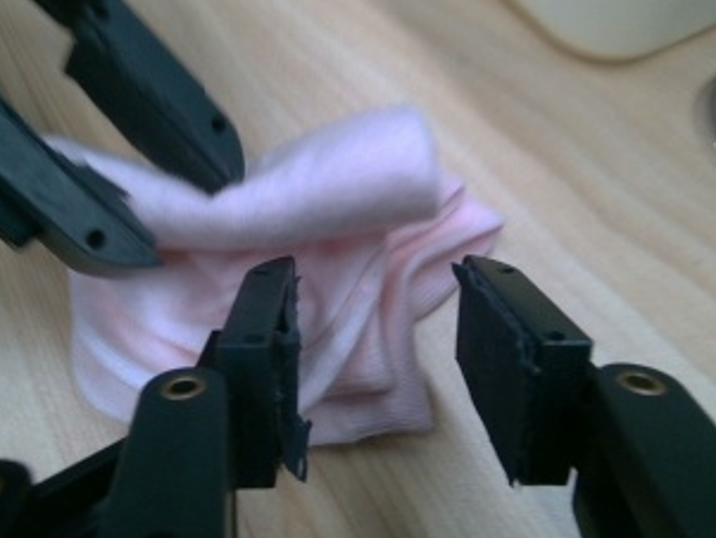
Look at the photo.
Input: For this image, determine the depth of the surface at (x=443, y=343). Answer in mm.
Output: 126 millimetres
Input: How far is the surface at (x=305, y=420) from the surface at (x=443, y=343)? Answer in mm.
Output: 38 millimetres
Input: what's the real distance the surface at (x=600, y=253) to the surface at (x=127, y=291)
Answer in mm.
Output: 119 millimetres
